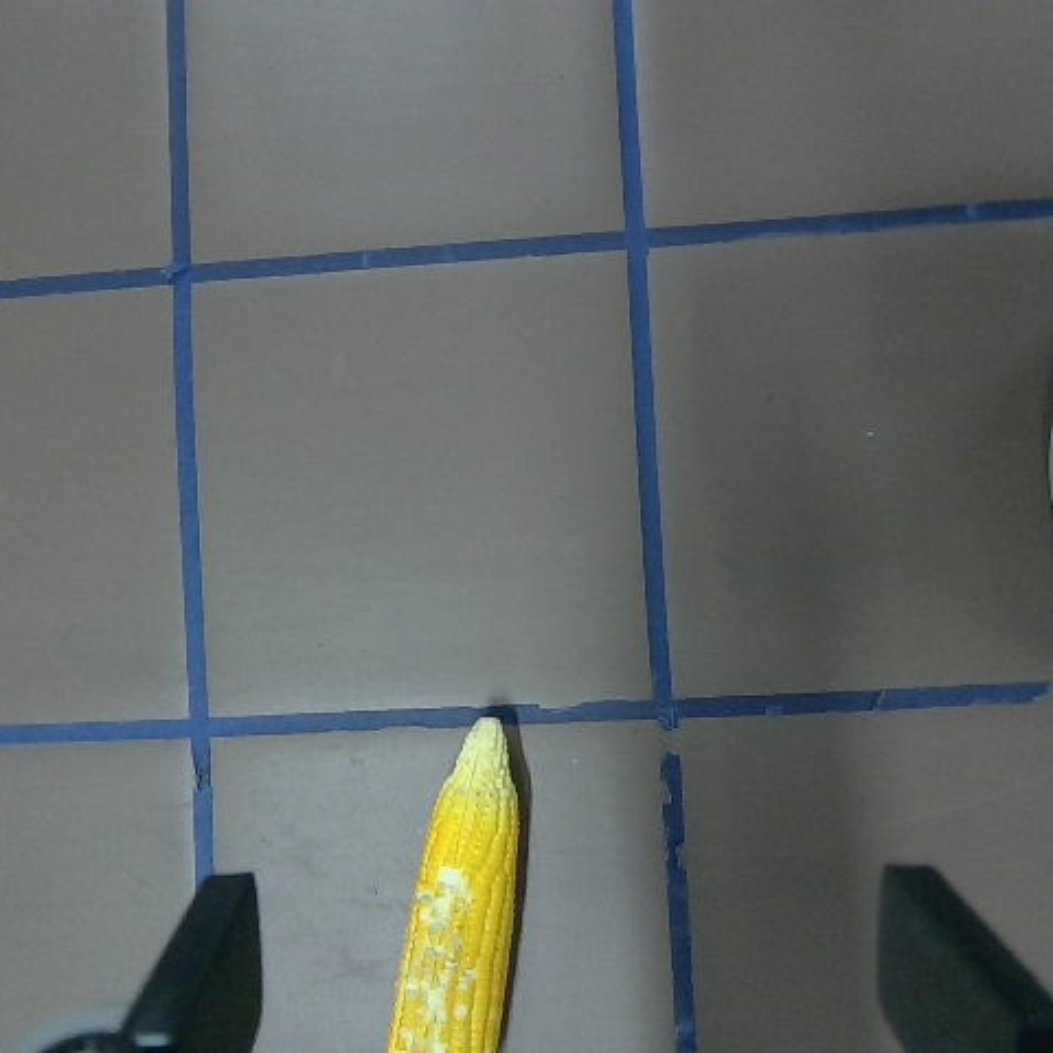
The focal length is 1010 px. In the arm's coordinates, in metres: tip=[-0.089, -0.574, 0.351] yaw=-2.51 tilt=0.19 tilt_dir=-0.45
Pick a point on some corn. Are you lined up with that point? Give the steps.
Corn: at (448, 997)
Spot straight below the gripper: (569, 683)
Error right in the picture ≈ -0.058 m
Error up in the picture ≈ -0.140 m
Picture right, in the arm's axes = (cos(yaw), sin(yaw)) = (cos(-2.51), sin(-2.51)) = (-0.807, -0.590)
Picture up, in the arm's axes = (-sin(yaw), cos(yaw)) = (0.590, -0.807)
Move = error right * picture right + error up * picture up = -0.058 * (-0.807, -0.590) + (-0.140) * (0.590, -0.807) = (-0.036, 0.147) m
New position = tip + move = (-0.089, -0.574) + (-0.036, 0.147) = (-0.125, -0.427) m
Distance to move = sqrt((-0.036)^2 + 0.147^2) = 0.151 m
Lined up (within 0.02 m)? 0.151 >= 0.02, so no
